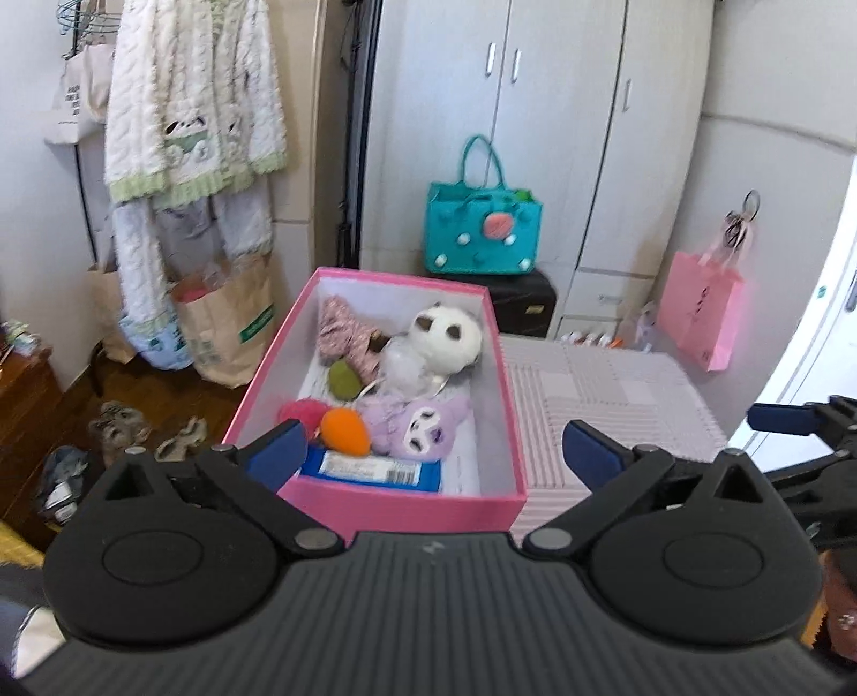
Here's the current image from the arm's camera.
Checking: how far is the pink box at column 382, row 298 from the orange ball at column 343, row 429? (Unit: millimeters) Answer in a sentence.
Measured point to point, the pink box at column 382, row 298 and the orange ball at column 343, row 429 are 186mm apart.
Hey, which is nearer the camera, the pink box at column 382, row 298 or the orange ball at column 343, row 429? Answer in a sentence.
Looking at the pink box at column 382, row 298 and the orange ball at column 343, row 429, what sits nearer the lens is the orange ball.
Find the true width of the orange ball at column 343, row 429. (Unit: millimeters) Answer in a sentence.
Measured across, the orange ball at column 343, row 429 comes to 43mm.
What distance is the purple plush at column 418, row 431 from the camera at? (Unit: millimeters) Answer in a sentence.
From the lens, the purple plush at column 418, row 431 is about 362mm away.
